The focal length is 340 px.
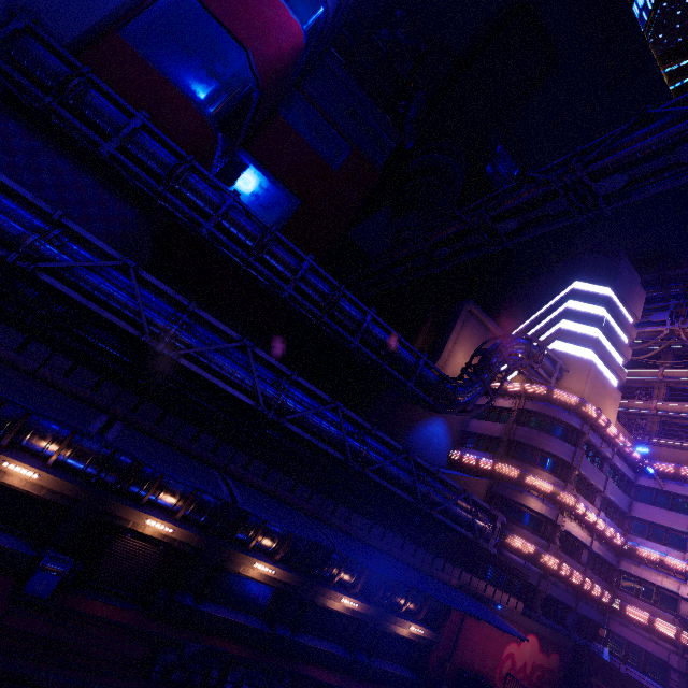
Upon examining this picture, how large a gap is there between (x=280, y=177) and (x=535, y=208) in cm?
2074

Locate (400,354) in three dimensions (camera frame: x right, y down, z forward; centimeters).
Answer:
(370, 67, 2258)

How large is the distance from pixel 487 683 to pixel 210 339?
83.1 feet

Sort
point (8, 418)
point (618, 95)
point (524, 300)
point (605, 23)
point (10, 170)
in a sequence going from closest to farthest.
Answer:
point (8, 418) → point (10, 170) → point (524, 300) → point (605, 23) → point (618, 95)

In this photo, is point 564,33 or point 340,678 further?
point 564,33

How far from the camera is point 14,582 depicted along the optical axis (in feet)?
36.7

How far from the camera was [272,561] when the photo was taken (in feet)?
52.3

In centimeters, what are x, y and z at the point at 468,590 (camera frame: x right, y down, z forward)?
(750, 1489, 2077)

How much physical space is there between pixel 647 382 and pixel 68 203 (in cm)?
5917

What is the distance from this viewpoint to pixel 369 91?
50781 mm

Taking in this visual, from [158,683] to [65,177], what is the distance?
64.8 ft

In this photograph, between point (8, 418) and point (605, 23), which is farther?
point (605, 23)

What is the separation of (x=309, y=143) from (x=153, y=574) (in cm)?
3323

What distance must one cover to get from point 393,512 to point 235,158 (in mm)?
28574

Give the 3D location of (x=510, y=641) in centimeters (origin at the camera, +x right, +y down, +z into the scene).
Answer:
(1083, 1939, 2244)

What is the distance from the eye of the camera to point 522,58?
48469 mm

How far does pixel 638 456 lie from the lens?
31.7 m

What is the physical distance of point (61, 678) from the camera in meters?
9.03

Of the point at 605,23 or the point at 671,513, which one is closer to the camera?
the point at 671,513

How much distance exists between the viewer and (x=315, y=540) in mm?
12016

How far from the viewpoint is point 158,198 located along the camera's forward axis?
667 inches

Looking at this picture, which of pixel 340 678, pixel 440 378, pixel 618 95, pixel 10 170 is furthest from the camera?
pixel 618 95

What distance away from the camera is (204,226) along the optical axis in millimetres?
16922
